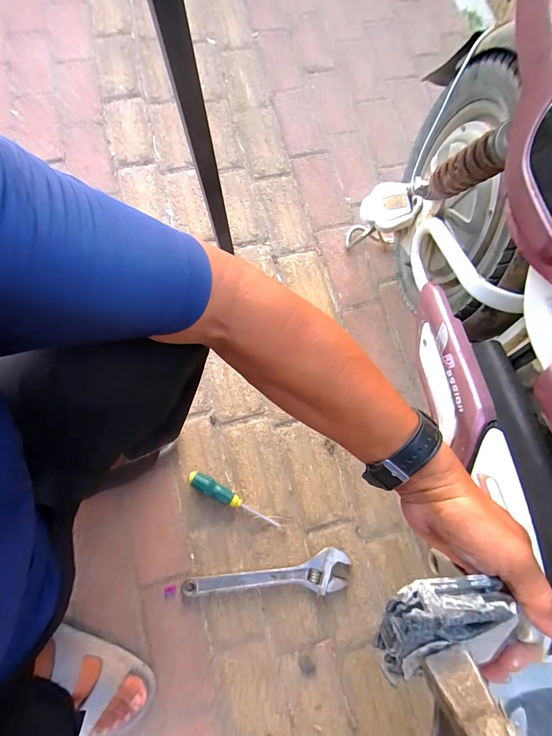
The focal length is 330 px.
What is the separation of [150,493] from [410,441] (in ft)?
1.700

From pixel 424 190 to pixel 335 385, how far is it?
1.109 feet

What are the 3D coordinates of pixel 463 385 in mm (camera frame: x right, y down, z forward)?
(207, 19, 364)

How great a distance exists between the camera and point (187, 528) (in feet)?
1.975

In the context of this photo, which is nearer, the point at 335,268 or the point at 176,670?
the point at 176,670

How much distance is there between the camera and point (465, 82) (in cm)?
45.5

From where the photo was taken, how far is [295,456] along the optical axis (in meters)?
0.632

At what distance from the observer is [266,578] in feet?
1.888

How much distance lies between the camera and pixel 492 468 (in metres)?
0.333

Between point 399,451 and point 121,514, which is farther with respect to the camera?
point 121,514

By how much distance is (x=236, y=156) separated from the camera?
0.790m

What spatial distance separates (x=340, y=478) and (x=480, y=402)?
340 millimetres

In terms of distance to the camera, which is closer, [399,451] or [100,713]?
[399,451]

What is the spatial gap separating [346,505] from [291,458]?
134 mm

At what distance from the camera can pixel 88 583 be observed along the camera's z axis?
1.867 feet

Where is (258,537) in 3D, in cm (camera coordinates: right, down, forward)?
(-3.3, 30.9, 59.9)

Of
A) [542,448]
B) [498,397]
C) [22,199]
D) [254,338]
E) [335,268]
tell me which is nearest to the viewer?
[22,199]

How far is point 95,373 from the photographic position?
314 mm

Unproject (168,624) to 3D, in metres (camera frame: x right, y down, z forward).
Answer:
(-0.184, 0.439, 0.564)

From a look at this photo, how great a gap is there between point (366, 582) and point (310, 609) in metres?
0.110

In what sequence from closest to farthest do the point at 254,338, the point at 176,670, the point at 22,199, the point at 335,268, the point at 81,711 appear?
the point at 22,199, the point at 254,338, the point at 81,711, the point at 176,670, the point at 335,268

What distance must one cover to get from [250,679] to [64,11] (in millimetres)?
1569

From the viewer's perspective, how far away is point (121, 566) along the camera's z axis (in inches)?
22.92
